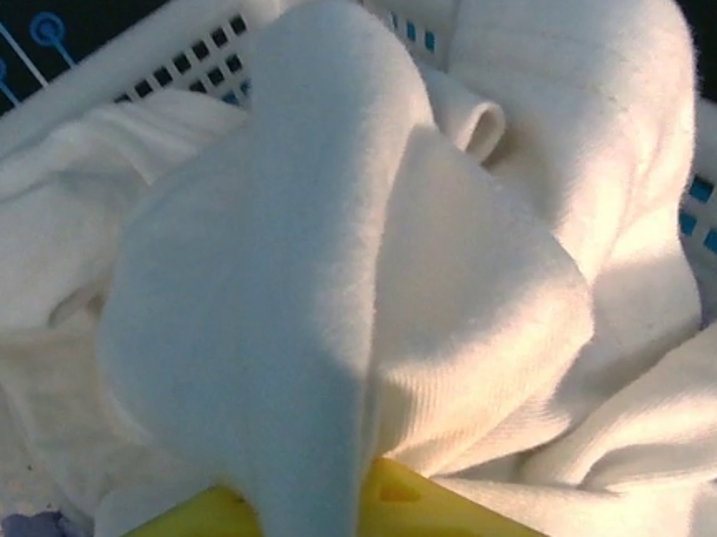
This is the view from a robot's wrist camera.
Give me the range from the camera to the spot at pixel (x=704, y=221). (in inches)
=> 8.6 inches.
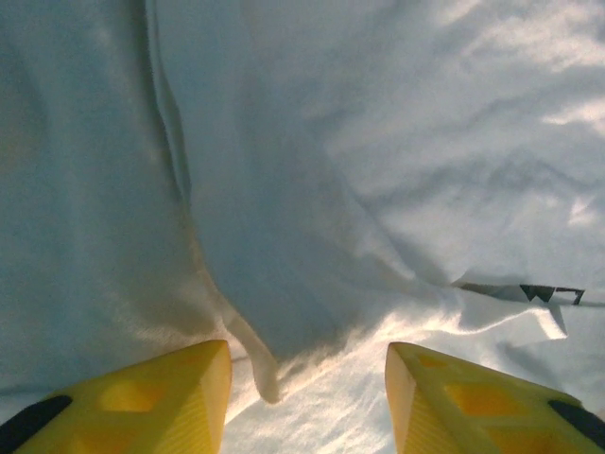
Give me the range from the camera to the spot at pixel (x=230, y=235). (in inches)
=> 3.9 inches.
